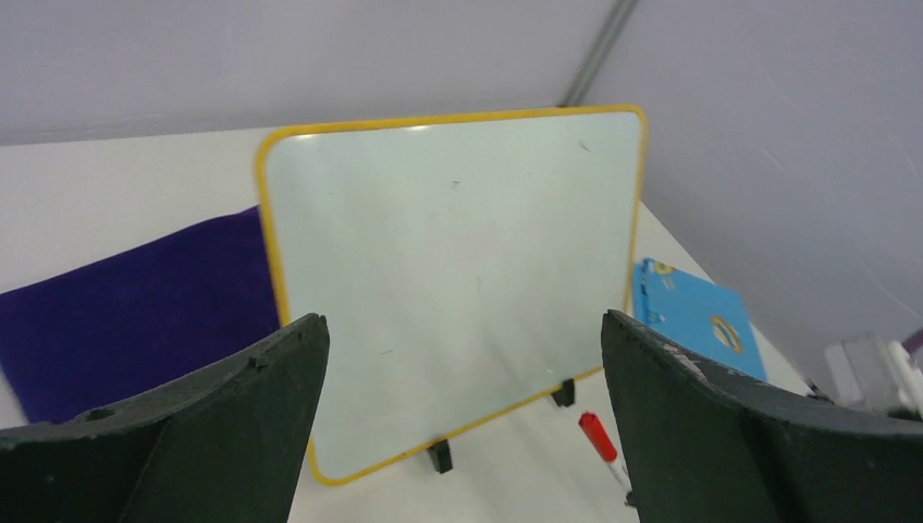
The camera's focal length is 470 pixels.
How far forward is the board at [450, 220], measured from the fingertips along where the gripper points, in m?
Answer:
0.172 m
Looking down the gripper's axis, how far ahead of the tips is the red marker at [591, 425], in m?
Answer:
0.023 m
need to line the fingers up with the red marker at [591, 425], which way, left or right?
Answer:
right
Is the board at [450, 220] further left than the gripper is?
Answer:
yep
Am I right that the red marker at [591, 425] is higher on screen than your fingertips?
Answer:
nope
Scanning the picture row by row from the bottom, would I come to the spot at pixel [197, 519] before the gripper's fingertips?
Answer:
yep
